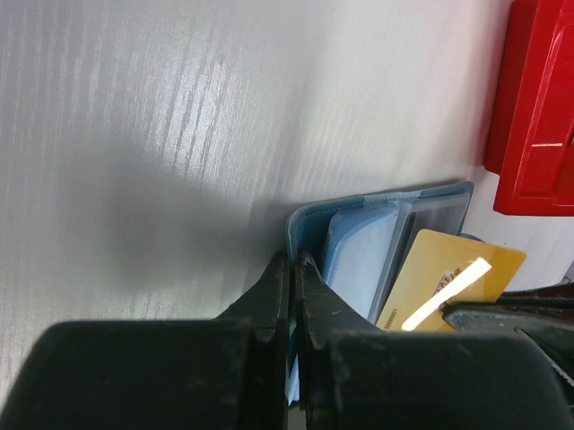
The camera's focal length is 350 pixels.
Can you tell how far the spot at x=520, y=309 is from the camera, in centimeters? Roughly 18.3 centimeters.
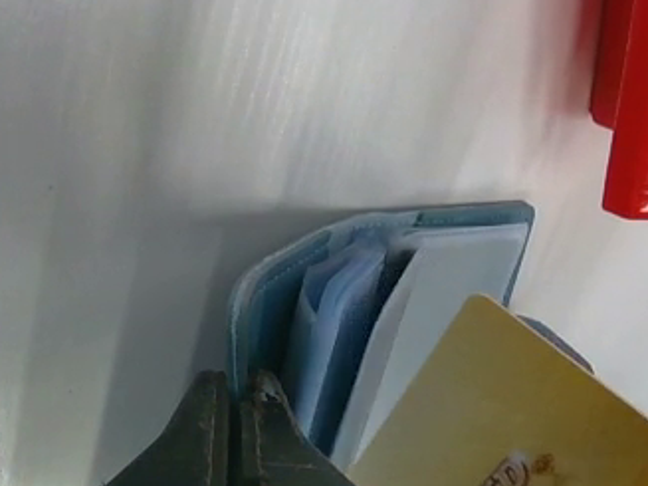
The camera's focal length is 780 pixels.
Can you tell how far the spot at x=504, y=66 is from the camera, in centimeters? Roughly 21.2 centimeters.
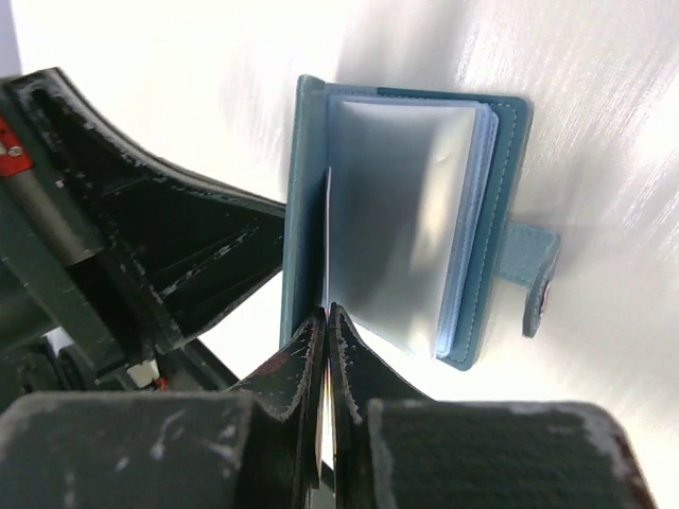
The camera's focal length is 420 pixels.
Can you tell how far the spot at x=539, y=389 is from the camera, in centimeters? Roughly 15.1 centimeters.
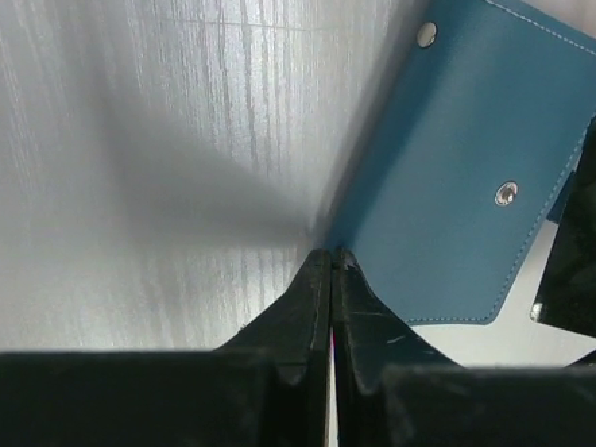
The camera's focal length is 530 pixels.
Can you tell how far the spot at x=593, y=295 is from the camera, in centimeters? Roughly 18.6 centimeters.
